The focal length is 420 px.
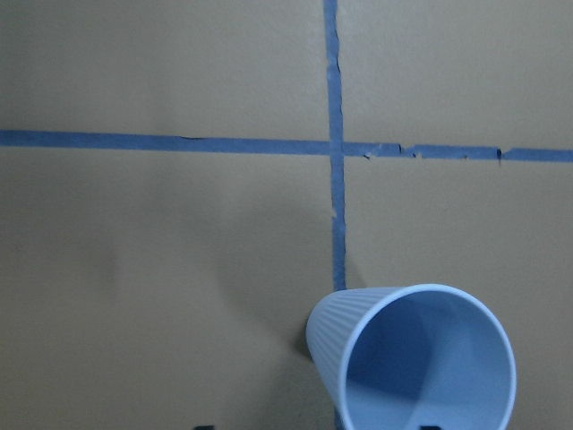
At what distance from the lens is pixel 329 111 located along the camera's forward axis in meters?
0.288

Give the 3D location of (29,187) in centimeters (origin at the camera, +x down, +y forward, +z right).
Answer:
(-1.8, 25.0, -15.4)

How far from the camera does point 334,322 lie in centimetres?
20.5

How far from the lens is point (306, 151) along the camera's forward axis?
0.929 ft

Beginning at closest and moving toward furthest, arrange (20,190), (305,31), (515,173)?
(20,190)
(305,31)
(515,173)

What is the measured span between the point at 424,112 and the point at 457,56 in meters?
0.052

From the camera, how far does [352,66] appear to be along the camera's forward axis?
29.3cm

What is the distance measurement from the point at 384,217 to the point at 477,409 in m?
0.133

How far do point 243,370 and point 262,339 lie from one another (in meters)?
0.022

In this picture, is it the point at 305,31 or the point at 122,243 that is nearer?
the point at 122,243

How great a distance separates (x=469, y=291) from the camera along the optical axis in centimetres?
29.9

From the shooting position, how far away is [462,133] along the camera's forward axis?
0.306m

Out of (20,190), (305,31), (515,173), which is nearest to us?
(20,190)

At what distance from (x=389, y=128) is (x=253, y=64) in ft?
0.342

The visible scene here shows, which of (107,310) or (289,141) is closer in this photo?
(107,310)

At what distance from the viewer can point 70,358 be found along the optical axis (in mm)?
248

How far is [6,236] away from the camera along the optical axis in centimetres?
24.6

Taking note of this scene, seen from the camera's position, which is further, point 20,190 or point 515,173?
point 515,173

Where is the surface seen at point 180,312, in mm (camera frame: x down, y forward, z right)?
(59, 261, -67)

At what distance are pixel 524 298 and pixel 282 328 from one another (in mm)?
182

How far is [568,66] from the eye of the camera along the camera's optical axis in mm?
327

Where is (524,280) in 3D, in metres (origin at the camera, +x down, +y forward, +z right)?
(0.047, 0.308, 0.176)

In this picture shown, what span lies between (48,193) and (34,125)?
42 mm
